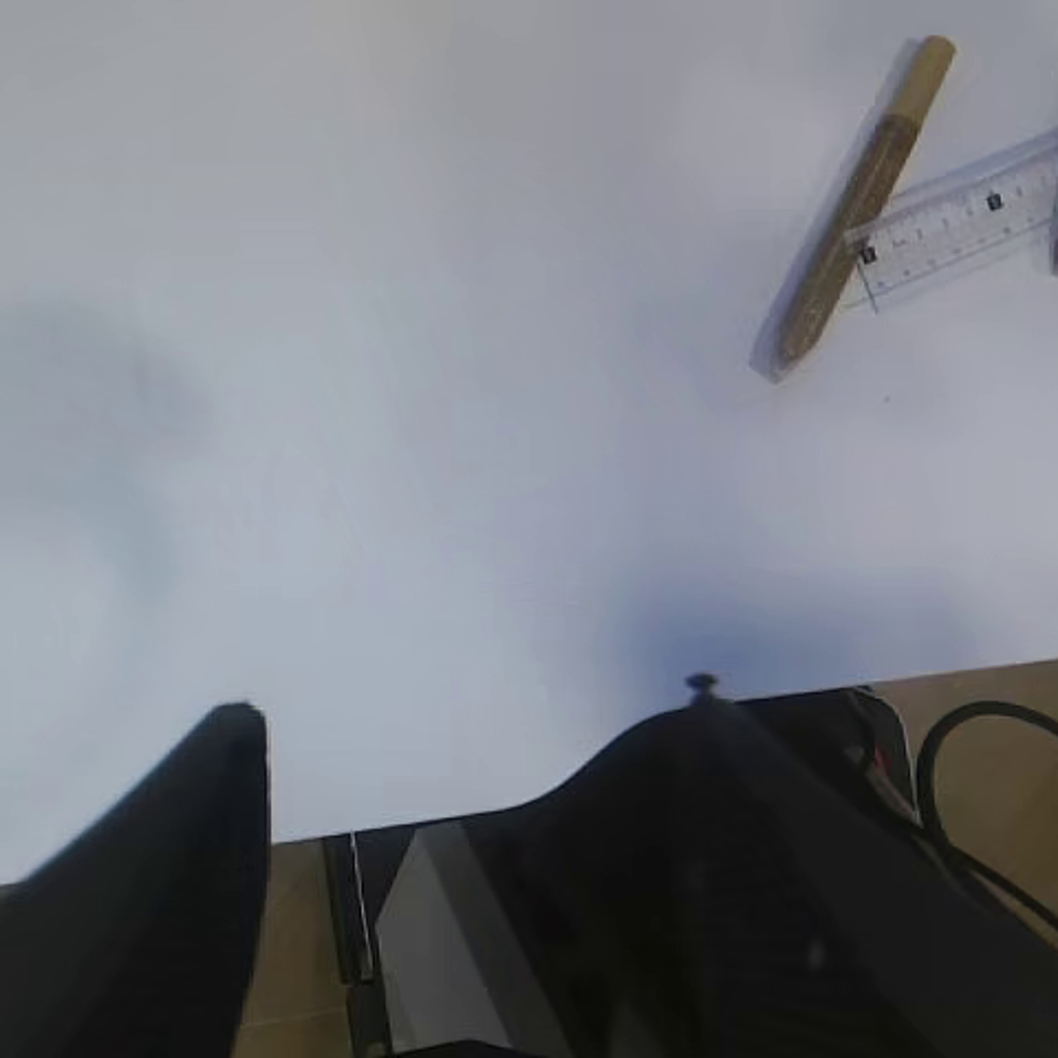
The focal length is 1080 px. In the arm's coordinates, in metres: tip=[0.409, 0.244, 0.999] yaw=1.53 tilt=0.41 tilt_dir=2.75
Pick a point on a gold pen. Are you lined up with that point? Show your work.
Gold pen: at (895, 137)
Spot straight below the gripper: (354, 603)
Offset right in the picture ≈ 0.181 m
Offset up in the picture ≈ 0.158 m
Picture right, in the arm's axes = (cos(yaw), sin(yaw)) = (cos(1.53), sin(1.53)) = (0.041, 0.999)
Picture up, in the arm's axes = (-sin(yaw), cos(yaw)) = (-0.999, 0.041)
Move = offset right × picture right + offset up × picture up = 0.181 × (0.041, 0.999) + 0.158 × (-0.999, 0.041) = (-0.150, 0.187) m
Goal = tip + move = (0.409, 0.244) + (-0.150, 0.187) = (0.259, 0.431) m
Length of the move = √((-0.150)² + 0.187²) = 0.240 m
Lined up (within 0.02 m)? 0.240 ≥ 0.02, so no
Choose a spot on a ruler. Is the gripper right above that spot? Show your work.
Ruler: at (944, 230)
Spot straight below the gripper: (354, 603)
Offset right in the picture ≈ 0.205 m
Offset up in the picture ≈ 0.129 m
Picture right, in the arm's axes = (cos(yaw), sin(yaw)) = (cos(1.53), sin(1.53)) = (0.041, 0.999)
Picture up, in the arm's axes = (-sin(yaw), cos(yaw)) = (-0.999, 0.041)
Move = offset right × picture right + offset up × picture up = 0.205 × (0.041, 0.999) + 0.129 × (-0.999, 0.041) = (-0.120, 0.210) m
Goal = tip + move = (0.409, 0.244) + (-0.120, 0.210) = (0.289, 0.454) m
Length of the move = √((-0.120)² + 0.210²) = 0.242 m
Lined up (within 0.02 m)? 0.242 ≥ 0.02, so no
